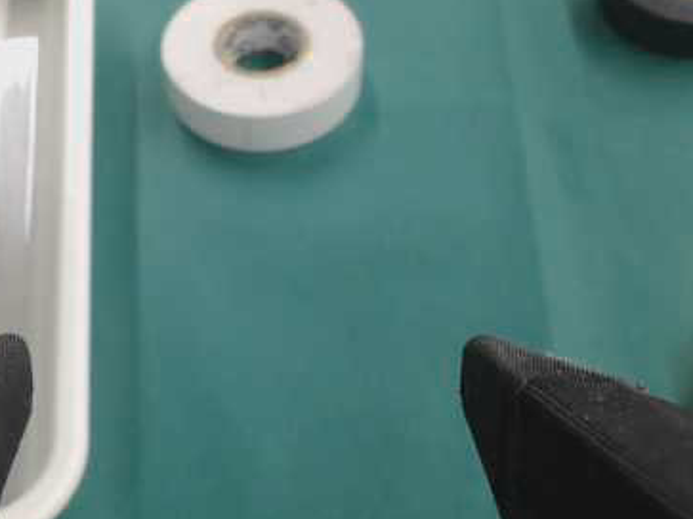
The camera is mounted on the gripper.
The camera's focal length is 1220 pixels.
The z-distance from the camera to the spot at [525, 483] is 14.2 cm.
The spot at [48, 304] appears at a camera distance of 38.4 cm.
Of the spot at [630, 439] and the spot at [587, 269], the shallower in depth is the spot at [630, 439].
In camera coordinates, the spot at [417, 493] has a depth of 37.0 cm.
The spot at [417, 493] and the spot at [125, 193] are 15.5 cm apart.
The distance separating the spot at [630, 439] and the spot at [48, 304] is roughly 29.4 cm.
